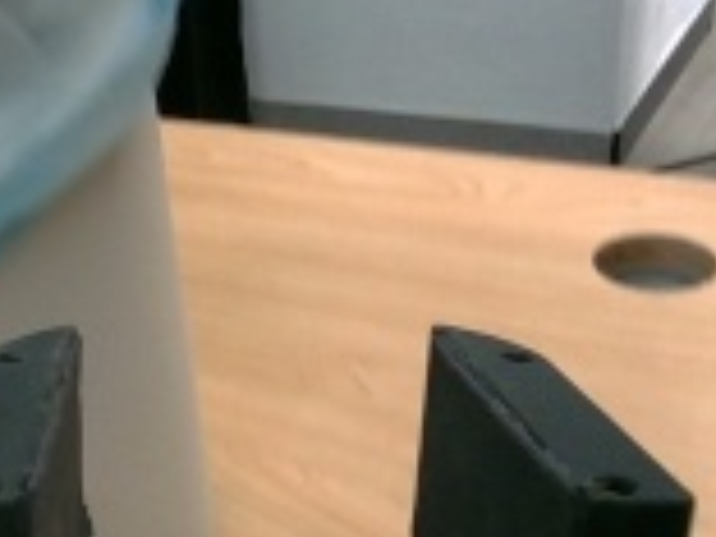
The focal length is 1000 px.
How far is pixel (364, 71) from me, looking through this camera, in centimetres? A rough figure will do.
About 208 centimetres
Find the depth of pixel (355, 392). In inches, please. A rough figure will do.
About 16 inches
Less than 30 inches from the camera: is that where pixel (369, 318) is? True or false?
True
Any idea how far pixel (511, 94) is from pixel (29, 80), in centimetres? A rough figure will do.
About 188 centimetres
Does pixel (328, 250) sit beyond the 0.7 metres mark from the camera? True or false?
False
